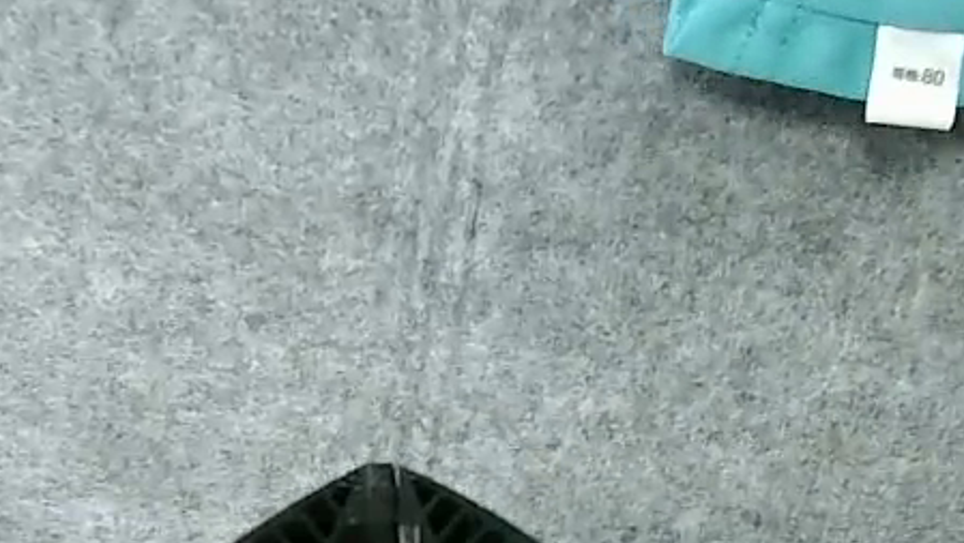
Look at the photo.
- Quick check: the white size label wider than 3 cm?
= No
